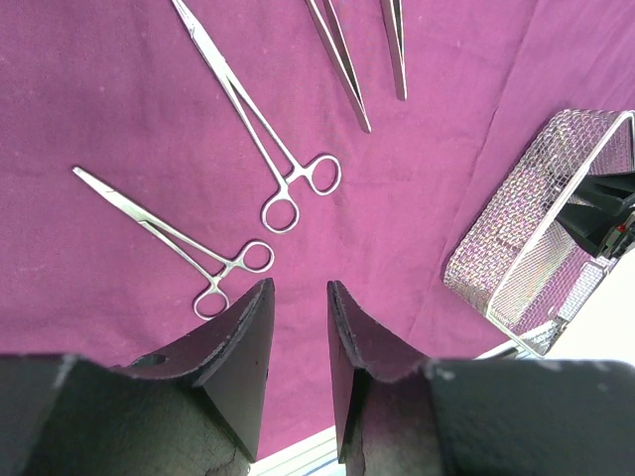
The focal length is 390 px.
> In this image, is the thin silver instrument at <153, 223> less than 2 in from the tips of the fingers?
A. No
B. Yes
A.
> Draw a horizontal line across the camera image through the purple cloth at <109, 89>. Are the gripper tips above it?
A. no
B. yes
A.
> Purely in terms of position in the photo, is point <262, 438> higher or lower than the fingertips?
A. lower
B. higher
A.
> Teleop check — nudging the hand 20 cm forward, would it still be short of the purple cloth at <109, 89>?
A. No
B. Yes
A.
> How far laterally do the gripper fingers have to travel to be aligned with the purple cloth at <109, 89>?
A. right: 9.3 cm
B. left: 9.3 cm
B.
